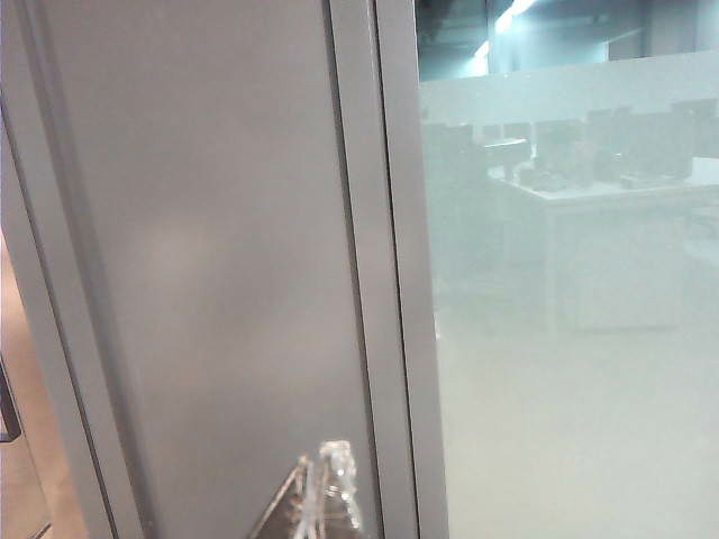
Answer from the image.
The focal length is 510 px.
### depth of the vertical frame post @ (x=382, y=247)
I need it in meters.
About 0.351m

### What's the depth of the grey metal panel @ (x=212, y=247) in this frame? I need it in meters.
About 0.369m

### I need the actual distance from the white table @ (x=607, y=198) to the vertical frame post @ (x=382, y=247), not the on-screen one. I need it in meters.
About 0.182m

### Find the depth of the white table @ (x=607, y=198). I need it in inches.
About 15.4in

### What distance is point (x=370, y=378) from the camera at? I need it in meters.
About 0.381m

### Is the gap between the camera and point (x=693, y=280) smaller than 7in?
No

